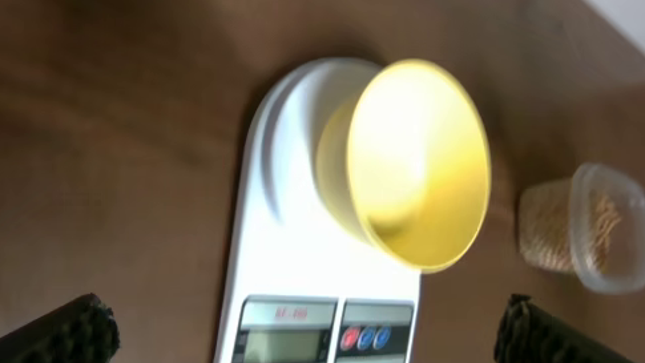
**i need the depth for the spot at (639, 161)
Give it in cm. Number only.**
70.6

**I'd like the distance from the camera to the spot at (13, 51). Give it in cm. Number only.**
20.1

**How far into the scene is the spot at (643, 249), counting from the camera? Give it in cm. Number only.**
47.8

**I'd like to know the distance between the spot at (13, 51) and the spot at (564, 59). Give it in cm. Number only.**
61.0

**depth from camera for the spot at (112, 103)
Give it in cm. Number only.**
22.7

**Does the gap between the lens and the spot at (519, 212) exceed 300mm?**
yes

